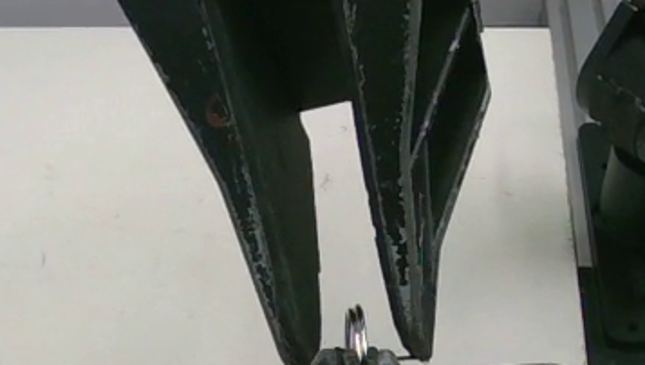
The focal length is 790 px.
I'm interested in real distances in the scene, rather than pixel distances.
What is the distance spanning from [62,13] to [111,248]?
35.9 centimetres

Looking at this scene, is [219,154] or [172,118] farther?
[172,118]

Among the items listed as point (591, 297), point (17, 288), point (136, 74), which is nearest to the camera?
point (591, 297)

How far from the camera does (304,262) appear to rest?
0.175 m

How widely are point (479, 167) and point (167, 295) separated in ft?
0.768

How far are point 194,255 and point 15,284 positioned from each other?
11.5 cm

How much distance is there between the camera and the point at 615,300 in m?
0.451

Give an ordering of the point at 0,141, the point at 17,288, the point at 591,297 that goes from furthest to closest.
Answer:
the point at 0,141 → the point at 17,288 → the point at 591,297

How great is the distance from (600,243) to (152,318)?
11.07 inches

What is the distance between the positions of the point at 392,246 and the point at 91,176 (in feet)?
1.531

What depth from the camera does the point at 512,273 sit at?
482mm

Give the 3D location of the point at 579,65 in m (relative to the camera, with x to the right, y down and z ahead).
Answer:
(0.208, -0.093, 0.637)

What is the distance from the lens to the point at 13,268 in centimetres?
52.1

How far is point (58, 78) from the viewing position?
680 millimetres

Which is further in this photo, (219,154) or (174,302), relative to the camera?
(174,302)

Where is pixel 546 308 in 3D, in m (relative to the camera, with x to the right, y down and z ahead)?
(0.135, 0.075, 0.459)

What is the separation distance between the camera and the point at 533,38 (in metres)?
0.677

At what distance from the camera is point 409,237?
15.4 cm

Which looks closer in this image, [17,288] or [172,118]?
[17,288]

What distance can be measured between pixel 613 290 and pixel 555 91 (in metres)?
0.212

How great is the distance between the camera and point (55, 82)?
0.678m

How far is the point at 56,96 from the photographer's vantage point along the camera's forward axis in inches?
26.05

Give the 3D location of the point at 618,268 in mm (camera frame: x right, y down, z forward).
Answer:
(182, 52, 467)
